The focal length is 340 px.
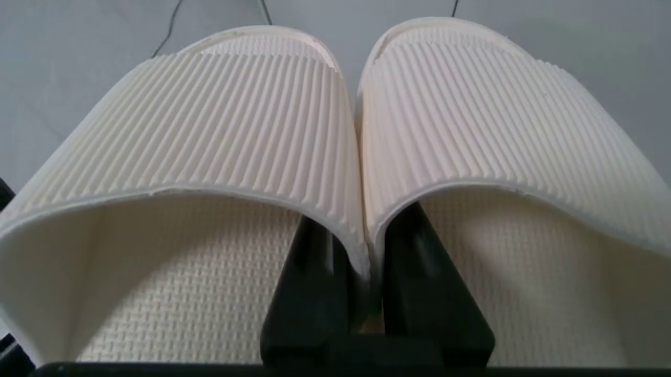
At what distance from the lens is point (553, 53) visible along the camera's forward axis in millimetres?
256

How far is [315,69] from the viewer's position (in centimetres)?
13.4

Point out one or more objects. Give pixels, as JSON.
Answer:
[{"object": "white slippers", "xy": [241, 125]}]

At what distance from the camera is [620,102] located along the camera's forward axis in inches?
9.77
